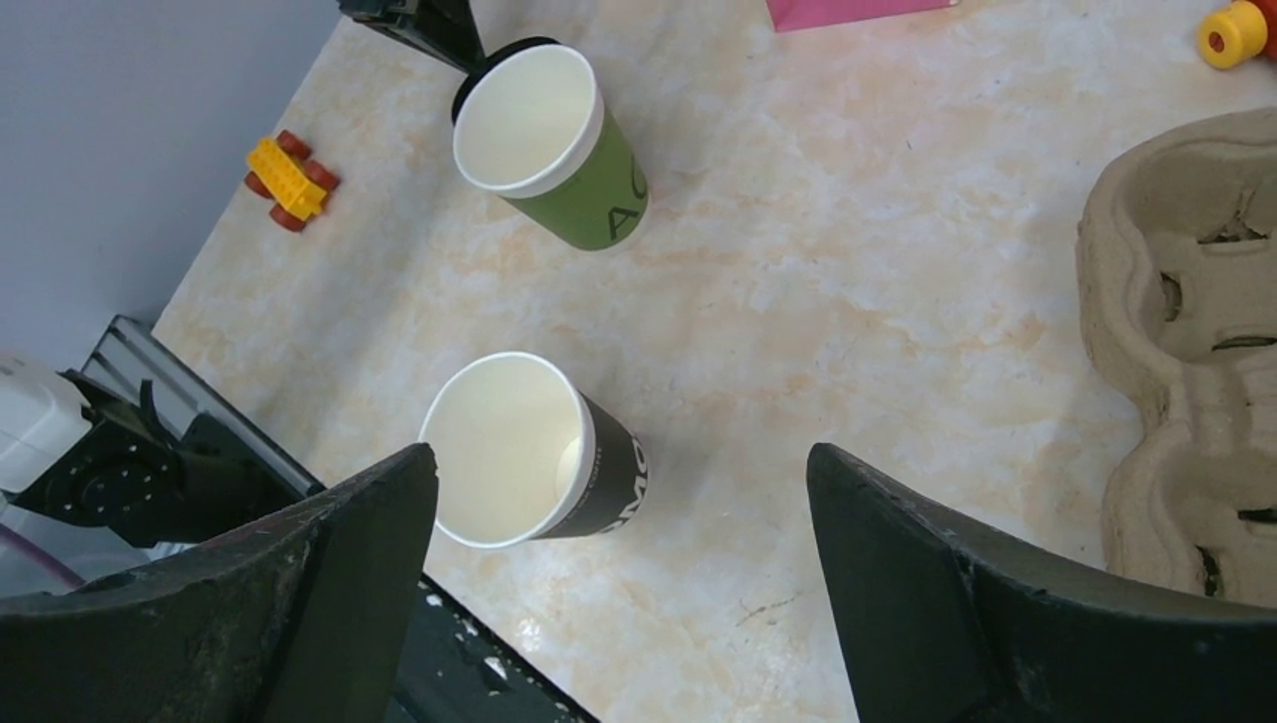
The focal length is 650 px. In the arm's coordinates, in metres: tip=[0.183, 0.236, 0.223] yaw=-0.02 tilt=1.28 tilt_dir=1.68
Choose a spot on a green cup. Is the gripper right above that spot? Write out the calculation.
Green cup: pixel (529, 98)
Where the gripper would land: (797, 549)
Offset right in the image ≈ -0.111 m
Offset up in the image ≈ 0.245 m
Image right, in the arm's axes = (cos(yaw), sin(yaw)) = (cos(-0.02), sin(-0.02)) = (1.000, -0.020)
Image up, in the arm's axes = (-sin(yaw), cos(yaw)) = (0.020, 1.000)
Move = offset right · image right + offset up · image up = -0.111 · (1.000, -0.020) + 0.245 · (0.020, 1.000) = (-0.106, 0.247) m
New position = tip + move = (0.183, 0.236) + (-0.106, 0.247) = (0.077, 0.483) m
Length of the move = √((-0.106)² + 0.247²) = 0.269 m
Lined up (within 0.02 m)? 0.269 ≥ 0.02, so no
